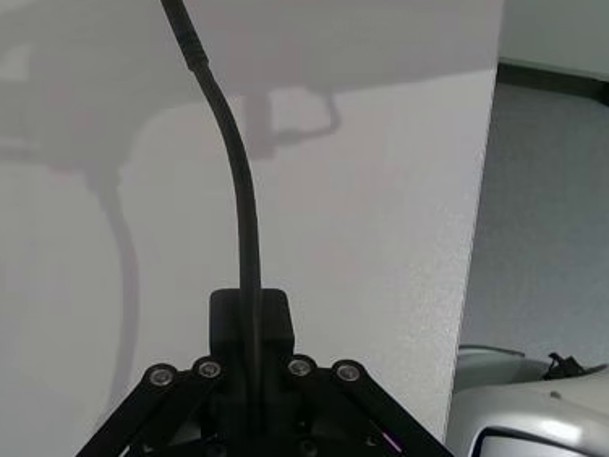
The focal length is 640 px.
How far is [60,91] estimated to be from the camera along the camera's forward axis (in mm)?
258

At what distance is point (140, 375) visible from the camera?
21.1 cm

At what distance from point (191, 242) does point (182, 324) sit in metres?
0.033

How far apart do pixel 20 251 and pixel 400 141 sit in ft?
0.522

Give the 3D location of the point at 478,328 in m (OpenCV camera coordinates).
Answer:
(0.351, 0.204, 1.349)

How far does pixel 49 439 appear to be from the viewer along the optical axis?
0.643 ft

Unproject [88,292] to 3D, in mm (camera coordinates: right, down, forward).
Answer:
(-77, 23, 221)

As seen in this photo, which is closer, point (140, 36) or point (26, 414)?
point (26, 414)

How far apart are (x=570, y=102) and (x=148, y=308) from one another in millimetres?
1704

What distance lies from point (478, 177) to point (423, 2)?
95 mm

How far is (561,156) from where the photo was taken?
1.626 metres

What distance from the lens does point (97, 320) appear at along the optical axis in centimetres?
21.7

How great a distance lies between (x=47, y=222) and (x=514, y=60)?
1607mm

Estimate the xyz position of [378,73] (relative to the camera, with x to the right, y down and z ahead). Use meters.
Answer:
(0.032, -0.068, 0.289)

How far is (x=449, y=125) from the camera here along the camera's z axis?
282 mm

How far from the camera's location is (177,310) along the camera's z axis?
225 mm

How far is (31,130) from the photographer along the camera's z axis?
246mm

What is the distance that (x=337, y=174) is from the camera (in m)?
0.264

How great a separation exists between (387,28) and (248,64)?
6.8cm
